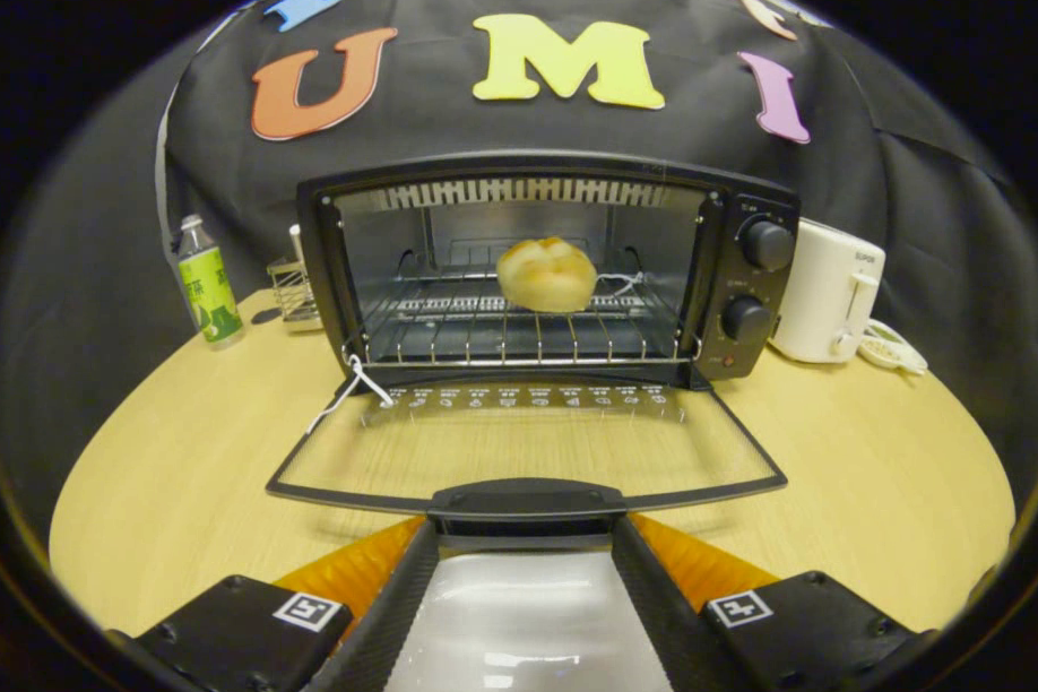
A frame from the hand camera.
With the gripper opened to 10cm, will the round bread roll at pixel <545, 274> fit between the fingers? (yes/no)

Yes

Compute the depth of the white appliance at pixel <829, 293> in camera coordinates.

25.0cm

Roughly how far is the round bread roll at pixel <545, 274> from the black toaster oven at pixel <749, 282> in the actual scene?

13.7cm

